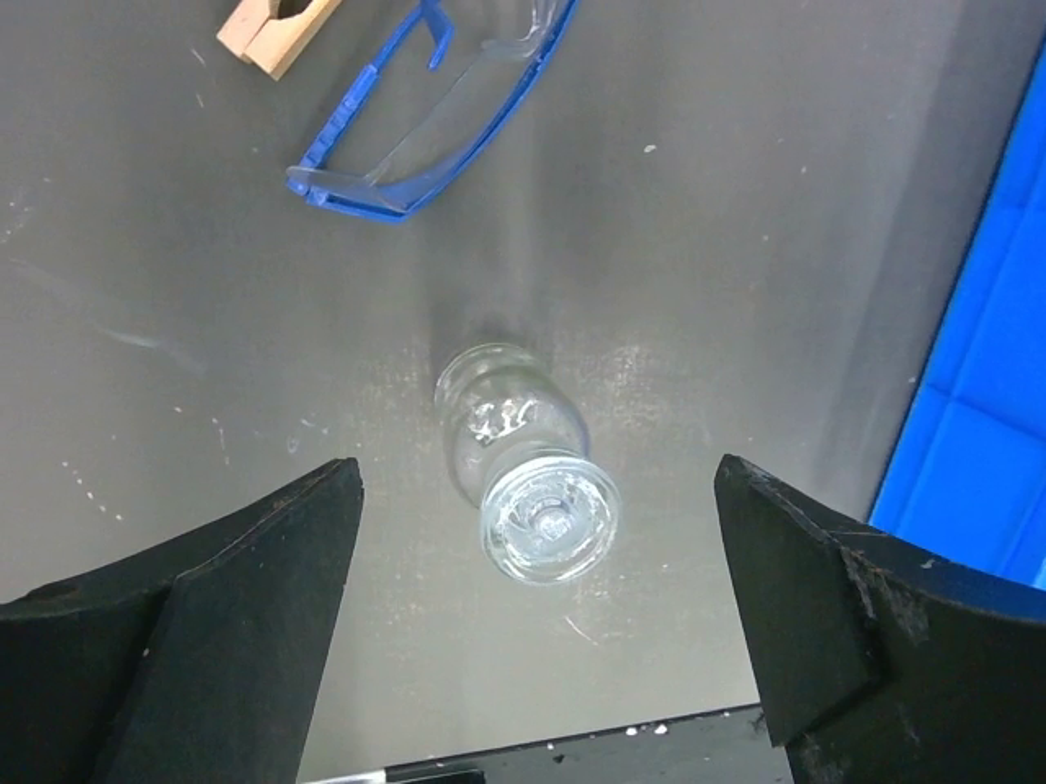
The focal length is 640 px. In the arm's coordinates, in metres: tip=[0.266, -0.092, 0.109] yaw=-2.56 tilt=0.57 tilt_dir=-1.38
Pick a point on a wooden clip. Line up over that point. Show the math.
Wooden clip: at (278, 30)
Going straight down, the gripper lands at: (517, 440)
Error right in the picture ≈ -0.053 m
Error up in the picture ≈ 0.104 m
Picture right, in the arm's axes = (cos(yaw), sin(yaw)) = (cos(-2.56), sin(-2.56)) = (-0.836, -0.549)
Picture up, in the arm's axes = (-sin(yaw), cos(yaw)) = (0.549, -0.836)
Move = error right * picture right + error up * picture up = -0.053 * (-0.836, -0.549) + 0.104 * (0.549, -0.836) = (0.101, -0.058) m
Target = tip + move = (0.266, -0.092) + (0.101, -0.058) = (0.367, -0.150) m
Length of the move = sqrt(0.101^2 + (-0.058)^2) = 0.116 m
Lined up before the move (within 0.02 m)? 0.116 >= 0.02, so no
